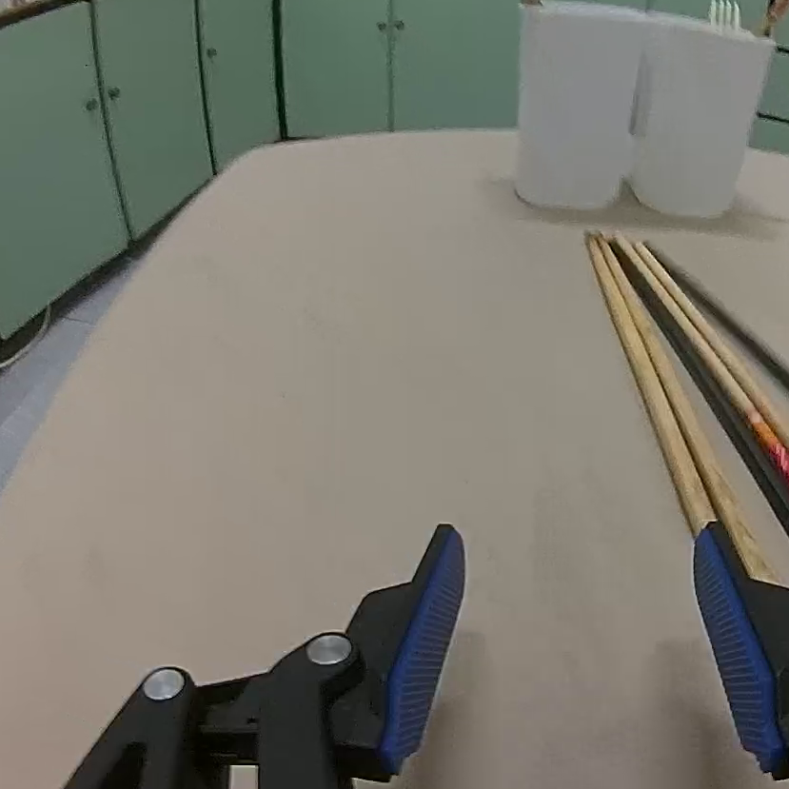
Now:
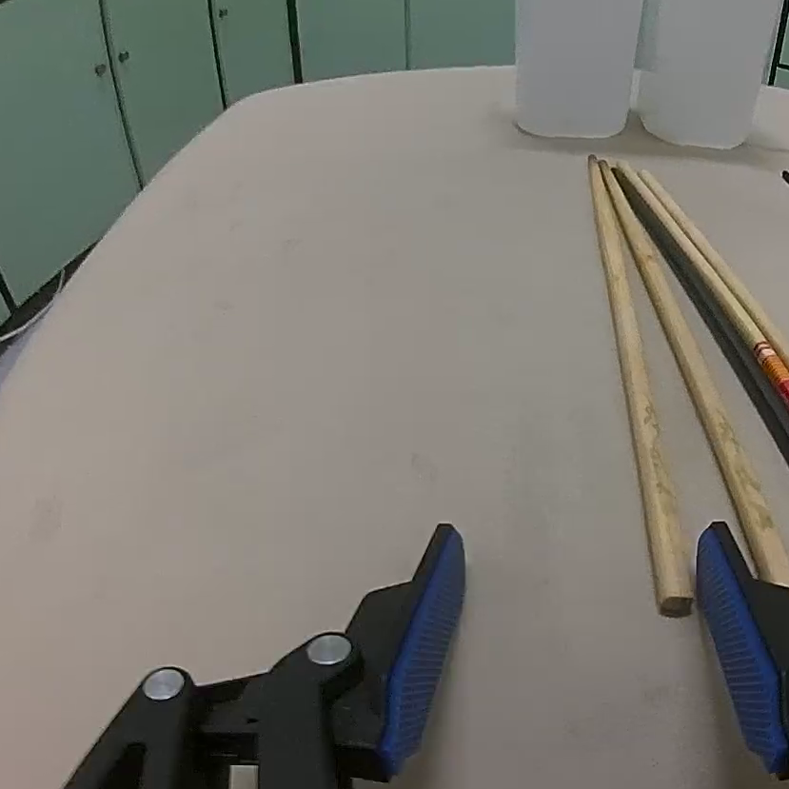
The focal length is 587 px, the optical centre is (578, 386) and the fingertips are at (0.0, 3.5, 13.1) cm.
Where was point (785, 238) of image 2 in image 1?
[770, 311]
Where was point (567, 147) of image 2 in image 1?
[564, 219]
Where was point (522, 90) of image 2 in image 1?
[523, 162]
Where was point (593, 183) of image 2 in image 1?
[593, 258]
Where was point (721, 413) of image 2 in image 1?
[718, 473]
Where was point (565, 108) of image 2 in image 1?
[563, 181]
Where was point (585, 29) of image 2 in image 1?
[584, 106]
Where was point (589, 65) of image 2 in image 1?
[587, 138]
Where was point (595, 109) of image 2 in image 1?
[591, 182]
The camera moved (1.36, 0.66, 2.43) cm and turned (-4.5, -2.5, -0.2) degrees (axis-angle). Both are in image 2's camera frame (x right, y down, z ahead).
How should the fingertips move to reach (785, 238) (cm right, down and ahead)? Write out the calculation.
In image 1: (770, 311)
Lens distortion: too large to triangulate
Estimated depth ≈ 24.9 cm
Right of the camera ≈ 9.4 cm
Down from the camera ≈ -6.7 cm
From the fingertips = (right, down, depth) - fingertips = (9.4, -6.7, 24.9) - (0.0, 3.5, 13.1) = (9.4, -10.2, 11.8) cm
Between the fingers? no
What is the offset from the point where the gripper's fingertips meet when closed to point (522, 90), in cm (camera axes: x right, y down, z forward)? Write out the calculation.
In image 1: (523, 162)
Lens distortion: too large to triangulate
Estimated depth ≈ 30.3 cm
Right of the camera ≈ -3.2 cm
Down from the camera ≈ -16.8 cm
From the fingertips = (right, down, depth) - fingertips = (-3.2, -16.8, 30.3) - (0.0, 3.5, 13.1) = (-3.2, -20.3, 17.2) cm
Between the fingers? no
